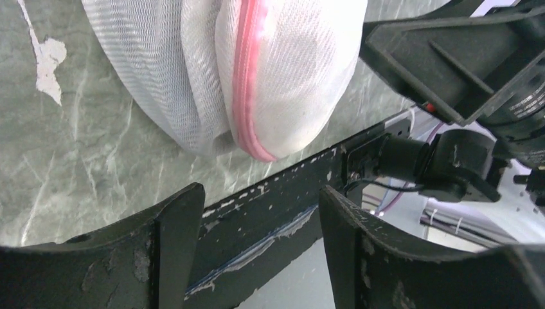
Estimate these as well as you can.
How far from the camera would you say the surface at (x=87, y=213) is (m)? Its depth is about 0.173 meters.
How far from the camera would you say the surface at (x=286, y=233) is (m)? Its depth is about 0.310 meters.
How far from the camera would you say the surface at (x=157, y=165) is (m)? Its depth is about 0.197 meters.
How far from the camera would you say the surface at (x=481, y=228) is (m)? Its depth is about 0.604 meters.
How far from the camera would you say the surface at (x=270, y=240) is (m)? Its depth is about 0.293 meters.
How far from the camera would you say the surface at (x=34, y=185) is (m)? Its depth is about 0.152 meters.
camera to the surface at (x=351, y=81) distance pls
In m, please. Looks like 0.343 meters.
